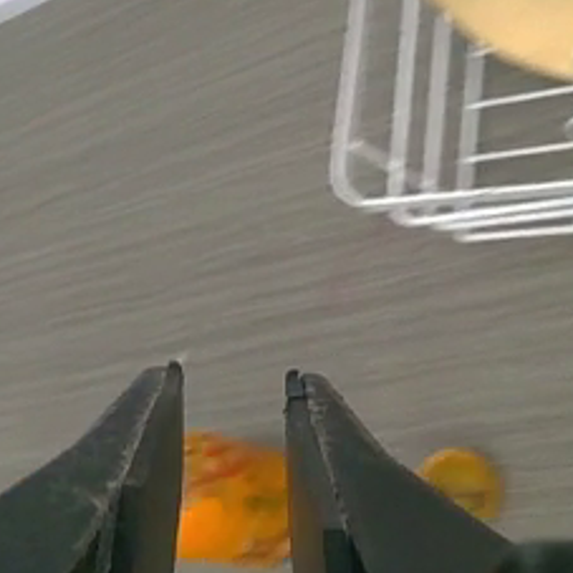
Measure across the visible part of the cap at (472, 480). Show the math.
Actual size ≈ 3.7 cm
Edge pixels: (435, 452), (500, 501)
Size in pixels = √((500 - 435)² + (501 - 452)²) = 81 px
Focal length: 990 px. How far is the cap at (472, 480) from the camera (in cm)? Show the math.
Distance = focal length · actual size / size in pixels = 990 · 3.7 / 81 = 45.2 cm
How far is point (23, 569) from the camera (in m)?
0.073
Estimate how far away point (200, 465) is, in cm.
46.6
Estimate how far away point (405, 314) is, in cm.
52.4
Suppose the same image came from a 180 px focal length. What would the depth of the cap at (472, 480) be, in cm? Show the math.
Distance = focal length · actual size / size in pixels = 180 · 3.7 / 81 = 8.2 cm
